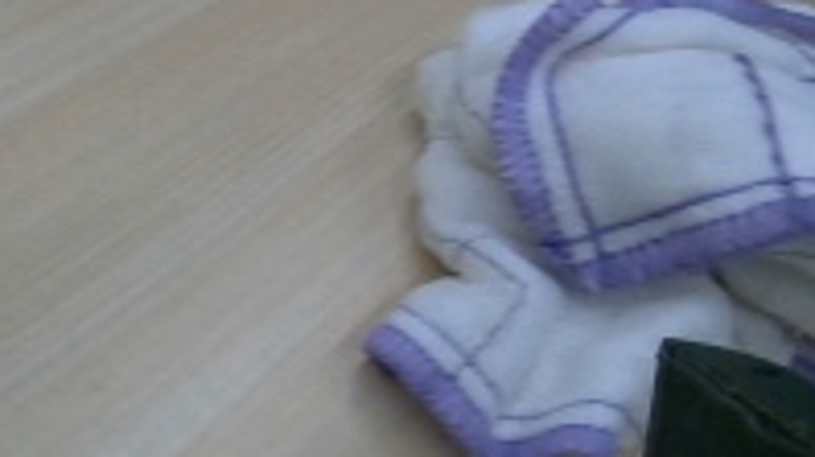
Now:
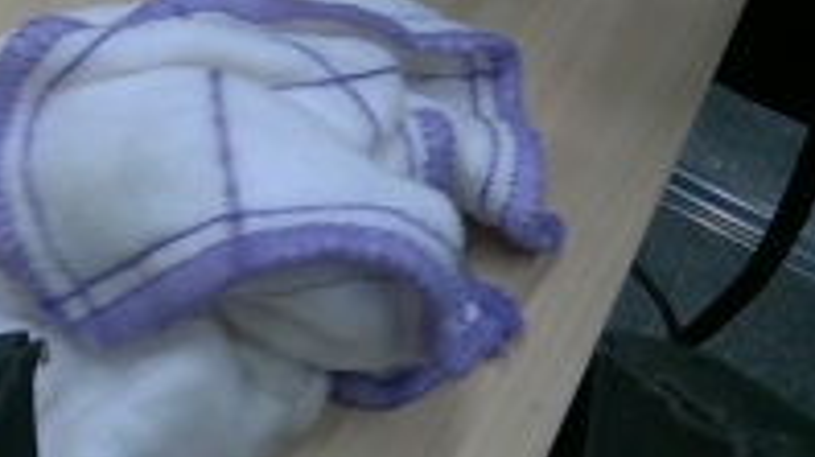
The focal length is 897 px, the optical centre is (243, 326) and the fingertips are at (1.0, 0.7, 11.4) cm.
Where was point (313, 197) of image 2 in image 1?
out of view
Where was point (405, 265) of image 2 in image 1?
out of view
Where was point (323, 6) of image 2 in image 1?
[789, 15]
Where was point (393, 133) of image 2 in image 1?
out of view
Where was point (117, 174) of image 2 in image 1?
[665, 134]
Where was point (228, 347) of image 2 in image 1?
[727, 303]
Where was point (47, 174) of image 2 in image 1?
[585, 129]
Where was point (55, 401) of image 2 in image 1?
[541, 334]
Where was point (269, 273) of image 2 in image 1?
out of view
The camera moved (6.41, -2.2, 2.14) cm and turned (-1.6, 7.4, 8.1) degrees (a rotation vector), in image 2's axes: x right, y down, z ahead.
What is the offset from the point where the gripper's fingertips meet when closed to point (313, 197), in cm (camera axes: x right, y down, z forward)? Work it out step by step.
Match in image 1: out of view, so can't triangulate
Depth ≈ 13.0 cm
Right of the camera = (x - centre x) * depth / focal length = (313 - 243) * 13.0 / 897 = 1.0 cm
Down from the camera = (y - centre y) * depth / focal length = (197 - 326) * 13.0 / 897 = -1.9 cm
Offset = (right, down, depth) - fingertips = (1.0, -1.9, 13.0) - (1.0, 0.7, 11.4) = (0.0, -2.6, 1.6) cm
If I closed now, would that point be between the fingertips? no
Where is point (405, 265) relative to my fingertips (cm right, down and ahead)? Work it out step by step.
Match in image 1: out of view, so can't triangulate
Depth ≈ 13.1 cm
Right of the camera = (x - centre x) * depth / focal length = (405 - 243) * 13.1 / 897 = 2.4 cm
Down from the camera = (y - centre y) * depth / focal length = (265 - 326) * 13.1 / 897 = -0.9 cm
Offset = (right, down, depth) - fingertips = (2.4, -0.9, 13.1) - (1.0, 0.7, 11.4) = (1.4, -1.6, 1.7) cm
If I closed now, would that point be between the fingertips? no
